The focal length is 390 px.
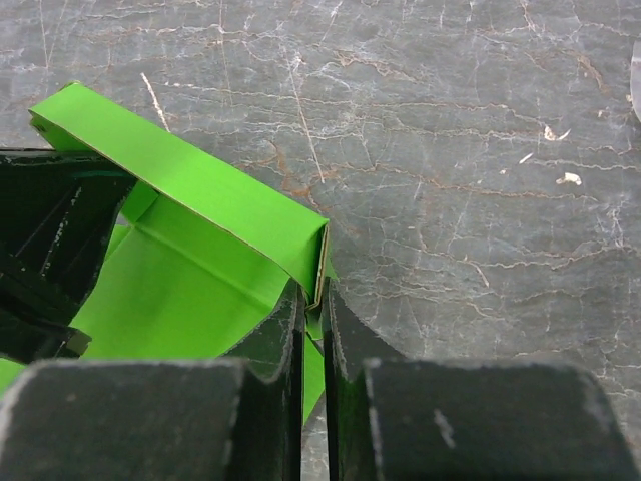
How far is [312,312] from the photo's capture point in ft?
0.371

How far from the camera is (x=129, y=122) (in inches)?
5.61

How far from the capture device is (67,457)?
2.9 centimetres

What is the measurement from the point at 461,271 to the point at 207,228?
0.129 meters

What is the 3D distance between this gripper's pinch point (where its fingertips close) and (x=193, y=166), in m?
0.061

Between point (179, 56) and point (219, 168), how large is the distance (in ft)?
0.519

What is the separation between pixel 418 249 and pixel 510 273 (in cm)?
4.4

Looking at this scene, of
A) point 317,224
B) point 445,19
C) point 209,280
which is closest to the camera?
point 317,224

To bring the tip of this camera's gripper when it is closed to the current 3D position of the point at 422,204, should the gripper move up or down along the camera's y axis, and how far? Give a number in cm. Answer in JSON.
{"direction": "up", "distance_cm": 3.7}

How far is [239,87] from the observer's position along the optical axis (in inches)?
9.20

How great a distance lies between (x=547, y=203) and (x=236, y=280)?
0.157 meters

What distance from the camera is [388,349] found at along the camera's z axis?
0.085 m

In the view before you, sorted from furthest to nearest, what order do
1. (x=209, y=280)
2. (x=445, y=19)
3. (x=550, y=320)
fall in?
(x=445, y=19), (x=209, y=280), (x=550, y=320)

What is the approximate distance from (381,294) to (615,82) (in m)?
0.160

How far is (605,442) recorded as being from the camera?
3.0cm

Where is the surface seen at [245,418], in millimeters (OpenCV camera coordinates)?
(-6, 16, 34)

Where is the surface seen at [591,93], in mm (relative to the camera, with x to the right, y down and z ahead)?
(138, -75, 197)

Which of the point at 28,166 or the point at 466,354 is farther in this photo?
the point at 466,354

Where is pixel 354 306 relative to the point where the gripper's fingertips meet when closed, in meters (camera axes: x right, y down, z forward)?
(0.020, 0.014, 0.043)

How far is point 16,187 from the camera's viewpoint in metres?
0.134

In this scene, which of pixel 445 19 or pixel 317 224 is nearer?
pixel 317 224

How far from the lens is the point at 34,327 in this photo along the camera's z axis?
0.420ft

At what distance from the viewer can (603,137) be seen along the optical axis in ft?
0.625

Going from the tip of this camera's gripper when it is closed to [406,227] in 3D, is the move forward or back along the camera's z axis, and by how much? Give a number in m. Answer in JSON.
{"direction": "forward", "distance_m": 0.047}

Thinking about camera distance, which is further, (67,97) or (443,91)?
(443,91)

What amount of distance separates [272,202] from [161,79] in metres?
0.173

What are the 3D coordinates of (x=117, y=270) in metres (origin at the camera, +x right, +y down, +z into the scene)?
(-0.105, 0.015, 0.202)
